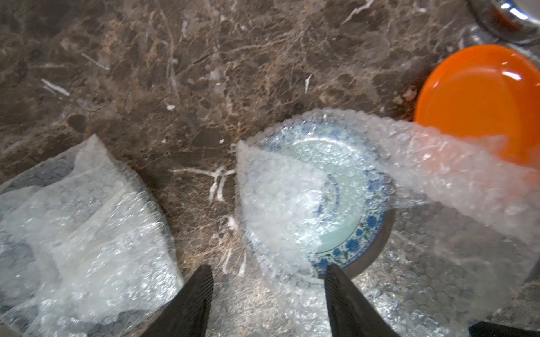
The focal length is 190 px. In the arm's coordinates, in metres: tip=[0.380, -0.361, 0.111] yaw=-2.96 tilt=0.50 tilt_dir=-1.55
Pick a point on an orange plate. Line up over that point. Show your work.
Orange plate: at (479, 99)
Where the gripper would land: (260, 231)
Error right in the image ≈ 0.233 m
Error up in the image ≈ 0.120 m
Image right, in the arm's axes = (cos(yaw), sin(yaw)) = (cos(-2.96), sin(-2.96)) = (-0.984, -0.181)
Image up, in the arm's axes = (-sin(yaw), cos(yaw)) = (0.181, -0.984)
Move = error right × image right + error up × image up = 0.233 × (-0.984, -0.181) + 0.120 × (0.181, -0.984) = (-0.208, -0.160) m
New position = tip + move = (0.380, -0.361) + (-0.208, -0.160) = (0.172, -0.521) m
Distance to move = √((-0.208)² + (-0.160)²) = 0.262 m
Lined up already (within 0.02 m)? 0.262 ≥ 0.02, so no
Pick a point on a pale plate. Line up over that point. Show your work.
Pale plate: at (350, 233)
Where the gripper would land: (260, 231)
Error right in the image ≈ 0.092 m
Error up in the image ≈ -0.010 m
Image right, in the arm's axes = (cos(yaw), sin(yaw)) = (cos(-2.96), sin(-2.96)) = (-0.984, -0.181)
Image up, in the arm's axes = (-sin(yaw), cos(yaw)) = (0.181, -0.984)
Move = error right × image right + error up × image up = 0.092 × (-0.984, -0.181) + (-0.010) × (0.181, -0.984) = (-0.092, -0.007) m
New position = tip + move = (0.380, -0.361) + (-0.092, -0.007) = (0.288, -0.368) m
Distance to move = √((-0.092)² + (-0.007)²) = 0.092 m
Lined up already (within 0.02 m)? 0.092 ≥ 0.02, so no
